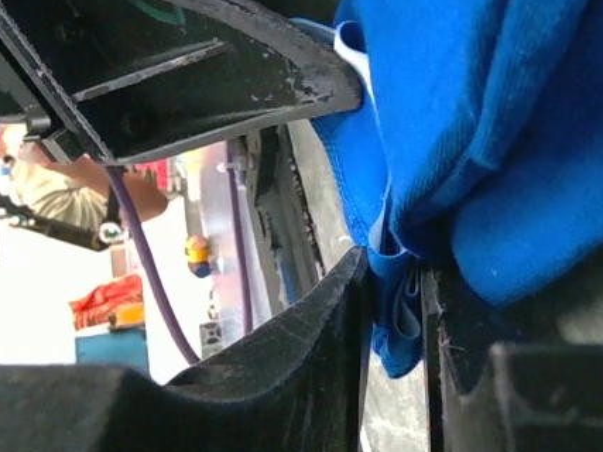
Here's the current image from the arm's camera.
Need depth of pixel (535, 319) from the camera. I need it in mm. It's about 120 mm away.
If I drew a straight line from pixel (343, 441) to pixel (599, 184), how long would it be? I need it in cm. I get 6.0 cm.
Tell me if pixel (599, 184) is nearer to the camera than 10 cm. yes
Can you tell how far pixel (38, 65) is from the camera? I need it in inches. 6.9 in or so.
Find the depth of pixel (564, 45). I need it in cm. It's 6.3 cm away.
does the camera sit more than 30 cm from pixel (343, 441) no
